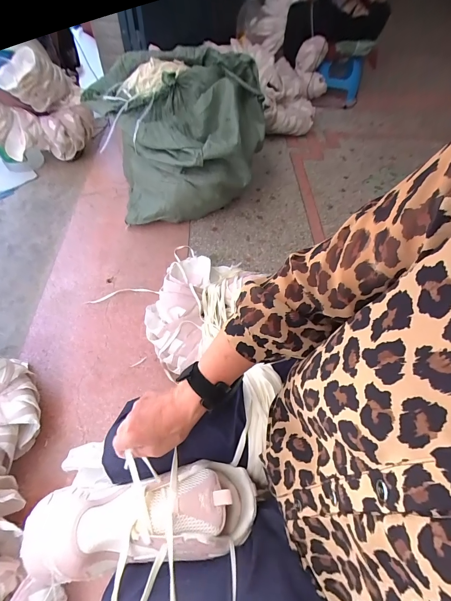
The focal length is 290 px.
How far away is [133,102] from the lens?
3.333ft

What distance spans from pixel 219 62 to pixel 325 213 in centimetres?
75.9

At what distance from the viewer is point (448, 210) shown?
0.175 m

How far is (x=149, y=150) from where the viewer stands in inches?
41.15

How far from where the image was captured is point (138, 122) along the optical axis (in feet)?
3.206

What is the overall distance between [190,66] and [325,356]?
1.246m

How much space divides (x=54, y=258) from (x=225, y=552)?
1146mm

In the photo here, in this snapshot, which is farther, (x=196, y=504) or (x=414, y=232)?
(x=196, y=504)

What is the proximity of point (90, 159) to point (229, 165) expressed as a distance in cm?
94.1

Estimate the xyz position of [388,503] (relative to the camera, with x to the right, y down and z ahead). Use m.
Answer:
(0.102, 0.127, 0.178)

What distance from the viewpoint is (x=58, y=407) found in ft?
2.684

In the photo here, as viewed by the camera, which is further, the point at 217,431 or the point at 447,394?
the point at 217,431

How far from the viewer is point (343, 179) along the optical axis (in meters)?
1.518

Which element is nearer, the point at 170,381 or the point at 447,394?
the point at 447,394

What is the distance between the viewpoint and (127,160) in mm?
1157

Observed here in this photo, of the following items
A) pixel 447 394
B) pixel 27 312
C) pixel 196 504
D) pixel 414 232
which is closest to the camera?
pixel 447 394

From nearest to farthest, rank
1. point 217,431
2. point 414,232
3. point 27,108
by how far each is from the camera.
point 414,232 < point 217,431 < point 27,108

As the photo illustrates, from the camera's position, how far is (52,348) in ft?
2.983

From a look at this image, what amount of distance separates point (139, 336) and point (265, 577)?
734 millimetres

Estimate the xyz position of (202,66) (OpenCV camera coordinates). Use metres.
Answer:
(-0.085, -0.855, 1.046)

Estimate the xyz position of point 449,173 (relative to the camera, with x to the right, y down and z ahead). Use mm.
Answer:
(138, -78, 176)

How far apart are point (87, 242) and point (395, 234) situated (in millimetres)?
1205

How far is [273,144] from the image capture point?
167.1cm
